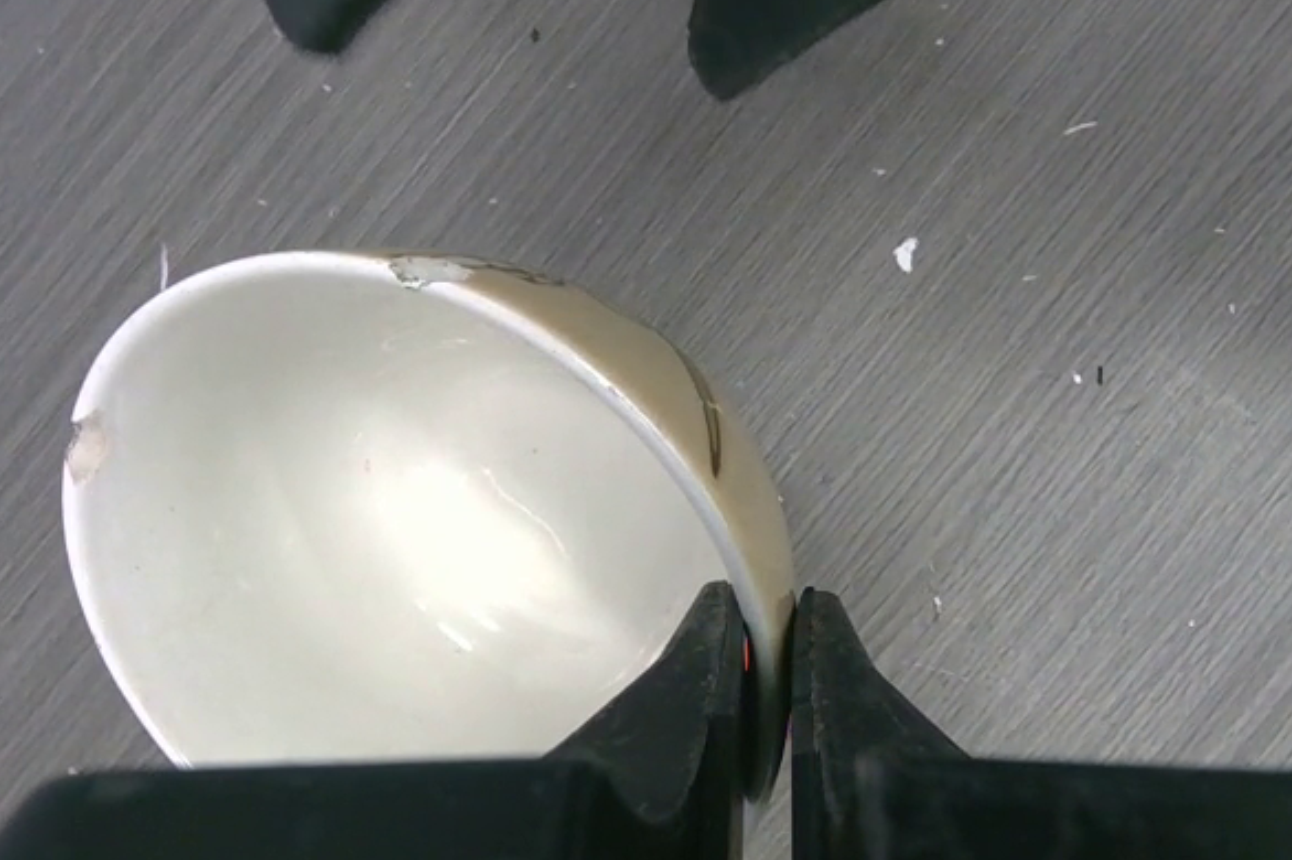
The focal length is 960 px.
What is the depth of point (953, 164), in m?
0.288
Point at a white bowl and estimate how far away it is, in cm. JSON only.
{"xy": [420, 488], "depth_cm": 17.2}
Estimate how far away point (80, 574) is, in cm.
14.5
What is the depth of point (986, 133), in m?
0.287
